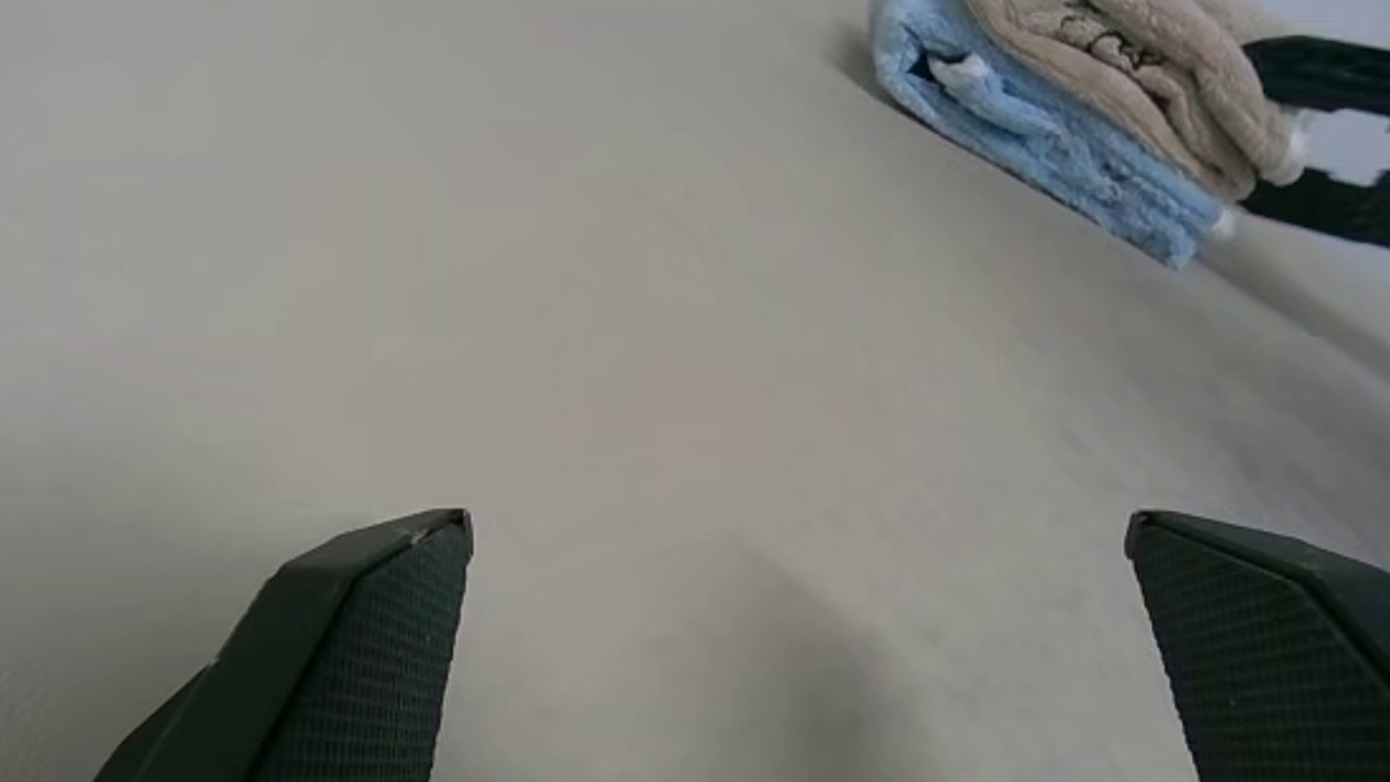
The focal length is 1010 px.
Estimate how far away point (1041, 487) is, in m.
0.20
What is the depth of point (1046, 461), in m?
0.21
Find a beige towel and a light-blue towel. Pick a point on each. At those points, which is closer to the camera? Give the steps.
Beige towel: pixel (1127, 29), depth ~ 33.5 cm
Light-blue towel: pixel (940, 64), depth ~ 37.8 cm
Compare the depths: 33.5 < 37.8
Closer: beige towel
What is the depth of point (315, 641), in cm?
6.9
